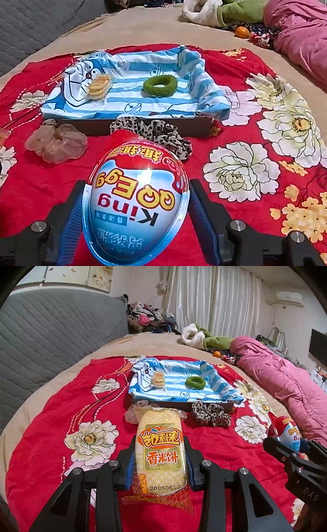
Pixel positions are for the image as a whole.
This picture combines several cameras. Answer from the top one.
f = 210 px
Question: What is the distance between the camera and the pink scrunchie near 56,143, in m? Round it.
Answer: 0.30 m

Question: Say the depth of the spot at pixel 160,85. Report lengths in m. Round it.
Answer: 0.48 m

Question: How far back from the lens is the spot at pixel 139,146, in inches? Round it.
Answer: 4 in

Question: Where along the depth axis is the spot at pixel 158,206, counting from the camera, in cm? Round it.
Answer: 8 cm

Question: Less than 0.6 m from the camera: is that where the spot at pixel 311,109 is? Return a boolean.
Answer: true

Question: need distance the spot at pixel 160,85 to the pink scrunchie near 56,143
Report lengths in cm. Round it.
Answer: 27 cm

